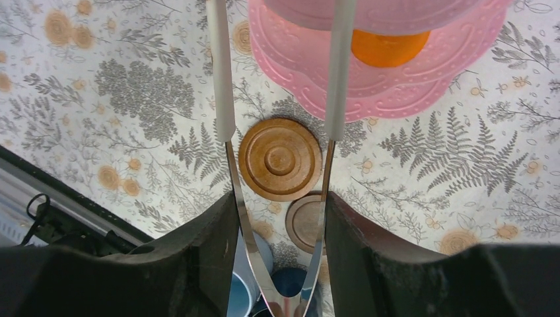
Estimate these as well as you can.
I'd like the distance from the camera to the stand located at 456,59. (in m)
0.202 m

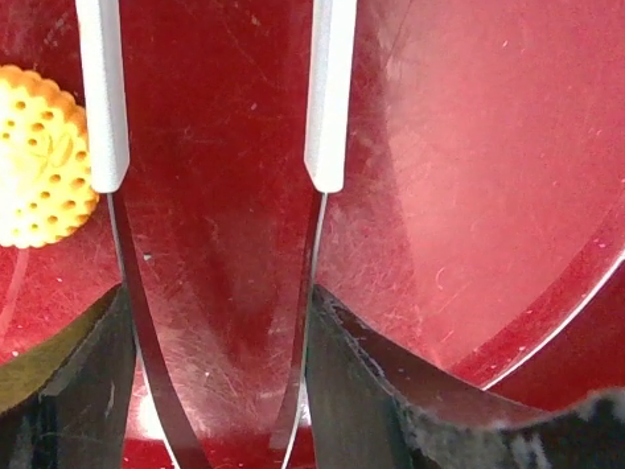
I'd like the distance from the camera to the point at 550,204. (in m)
0.172 m

